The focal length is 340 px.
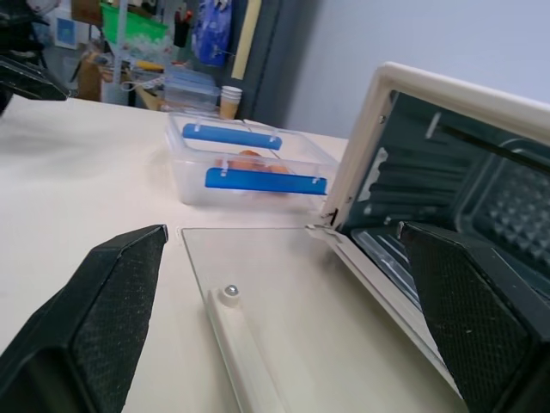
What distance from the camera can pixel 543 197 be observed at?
35.6 cm

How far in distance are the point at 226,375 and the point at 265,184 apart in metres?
0.21

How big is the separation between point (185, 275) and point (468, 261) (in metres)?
0.24

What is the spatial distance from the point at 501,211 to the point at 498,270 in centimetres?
39.2

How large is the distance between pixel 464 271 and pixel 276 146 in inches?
18.07

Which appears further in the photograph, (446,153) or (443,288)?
(446,153)

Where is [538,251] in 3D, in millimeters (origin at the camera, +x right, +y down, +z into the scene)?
(288, 50, 360)

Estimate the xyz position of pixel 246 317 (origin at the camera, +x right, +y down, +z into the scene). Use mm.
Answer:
(-18, 84, 254)

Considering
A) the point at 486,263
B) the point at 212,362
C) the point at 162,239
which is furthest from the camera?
the point at 212,362

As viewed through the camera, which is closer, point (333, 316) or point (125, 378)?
point (125, 378)

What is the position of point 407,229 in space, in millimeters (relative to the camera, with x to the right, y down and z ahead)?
(40, 7, 97)

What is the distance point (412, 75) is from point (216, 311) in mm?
220

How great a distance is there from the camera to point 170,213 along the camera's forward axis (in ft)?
1.19

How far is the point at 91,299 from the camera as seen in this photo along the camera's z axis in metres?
0.06

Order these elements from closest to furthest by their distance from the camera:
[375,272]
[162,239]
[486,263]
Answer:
[486,263]
[162,239]
[375,272]

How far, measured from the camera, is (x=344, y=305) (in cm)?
29.1

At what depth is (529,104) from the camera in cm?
19.0

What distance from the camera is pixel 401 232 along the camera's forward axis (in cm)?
10.1

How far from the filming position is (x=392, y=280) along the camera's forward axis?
0.922 feet

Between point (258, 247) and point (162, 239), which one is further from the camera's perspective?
point (258, 247)

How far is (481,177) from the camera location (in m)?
0.40

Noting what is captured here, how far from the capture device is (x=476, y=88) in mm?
213

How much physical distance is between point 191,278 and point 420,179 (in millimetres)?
251
